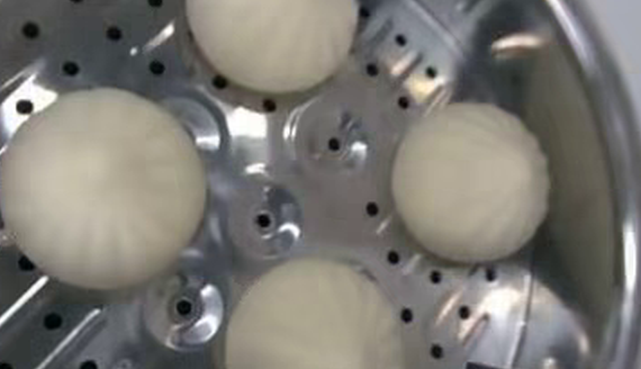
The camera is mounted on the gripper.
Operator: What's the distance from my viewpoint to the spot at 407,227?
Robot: around 11.0 inches
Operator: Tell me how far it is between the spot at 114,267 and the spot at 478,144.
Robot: around 6.5 inches
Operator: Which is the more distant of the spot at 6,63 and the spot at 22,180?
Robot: the spot at 6,63
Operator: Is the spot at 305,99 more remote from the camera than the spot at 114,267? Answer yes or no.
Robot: yes
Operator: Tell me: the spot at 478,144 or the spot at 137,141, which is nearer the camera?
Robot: the spot at 137,141
